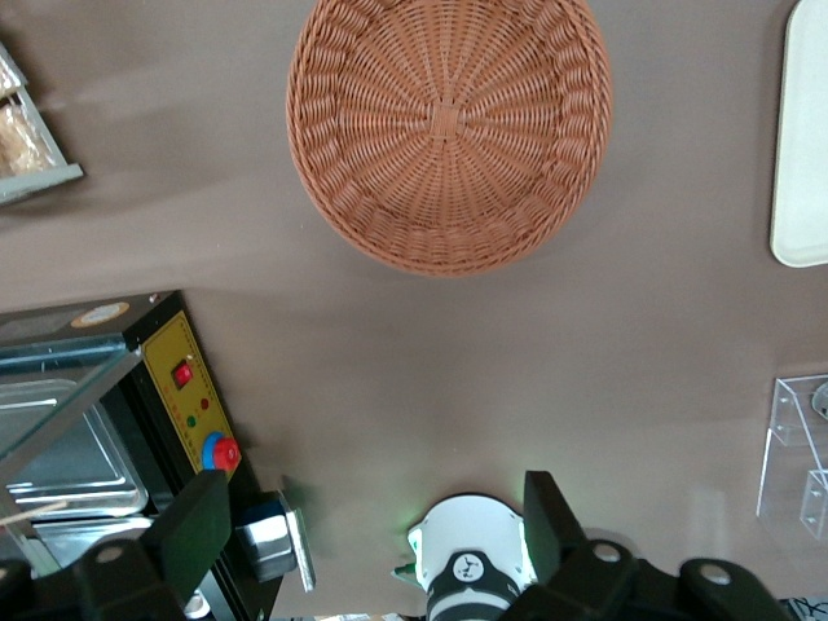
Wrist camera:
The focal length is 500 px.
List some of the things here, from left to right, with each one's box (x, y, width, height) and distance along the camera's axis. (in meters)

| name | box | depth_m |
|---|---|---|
| silver metal tray | [0, 379, 147, 141] | 0.599 |
| silver metal tray | [35, 518, 116, 49] | 0.644 |
| round wicker basket | [287, 0, 325, 276] | 0.498 |
| clear acrylic holder | [757, 375, 71, 201] | 0.673 |

